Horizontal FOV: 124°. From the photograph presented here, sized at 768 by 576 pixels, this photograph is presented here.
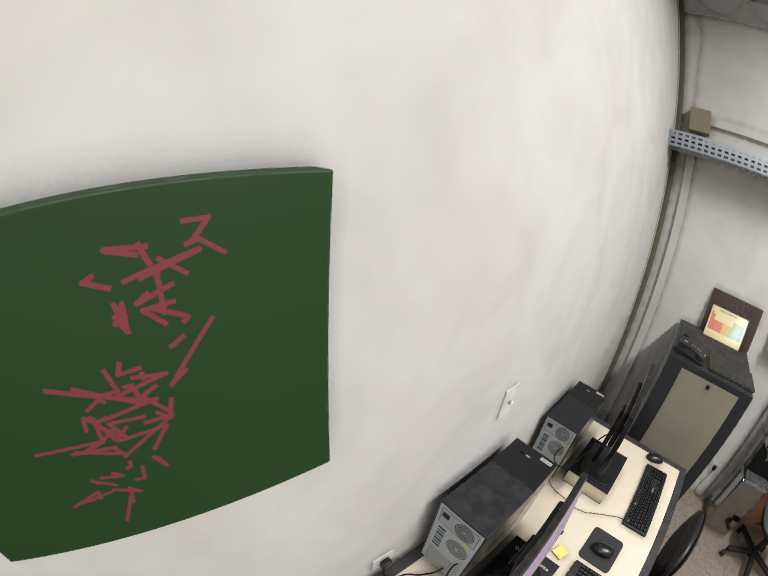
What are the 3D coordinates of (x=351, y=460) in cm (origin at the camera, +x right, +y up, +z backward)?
(-5.6, -29.6, -55.9)

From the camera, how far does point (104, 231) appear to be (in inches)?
7.87

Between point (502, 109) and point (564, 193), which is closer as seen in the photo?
point (502, 109)

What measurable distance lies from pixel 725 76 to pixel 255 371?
2.875 m

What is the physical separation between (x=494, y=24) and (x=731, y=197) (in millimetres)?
2316

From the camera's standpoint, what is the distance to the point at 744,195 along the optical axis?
1.359 m

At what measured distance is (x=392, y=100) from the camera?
1.165 feet

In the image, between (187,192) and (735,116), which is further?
(735,116)

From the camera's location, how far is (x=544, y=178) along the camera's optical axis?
2.051ft

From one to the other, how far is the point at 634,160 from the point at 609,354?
5.123ft

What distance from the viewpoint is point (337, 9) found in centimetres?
27.1

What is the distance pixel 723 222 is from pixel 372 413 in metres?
2.500

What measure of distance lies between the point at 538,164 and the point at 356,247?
41.6cm

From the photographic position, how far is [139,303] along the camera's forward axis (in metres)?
0.236

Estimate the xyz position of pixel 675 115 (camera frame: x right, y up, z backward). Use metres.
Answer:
(1.894, 1.121, -1.563)

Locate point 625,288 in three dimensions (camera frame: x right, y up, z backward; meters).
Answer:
(1.344, -0.003, -1.663)

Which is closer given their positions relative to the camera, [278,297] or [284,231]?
[284,231]

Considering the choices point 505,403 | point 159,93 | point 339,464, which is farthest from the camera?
point 505,403

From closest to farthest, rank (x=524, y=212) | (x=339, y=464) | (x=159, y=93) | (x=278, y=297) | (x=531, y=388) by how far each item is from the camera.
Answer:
(x=159, y=93) < (x=278, y=297) < (x=339, y=464) < (x=524, y=212) < (x=531, y=388)

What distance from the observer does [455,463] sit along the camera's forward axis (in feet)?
2.898

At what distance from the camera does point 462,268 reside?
55.0cm

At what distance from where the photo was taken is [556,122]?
589mm

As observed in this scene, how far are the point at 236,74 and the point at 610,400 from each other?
309.6 centimetres
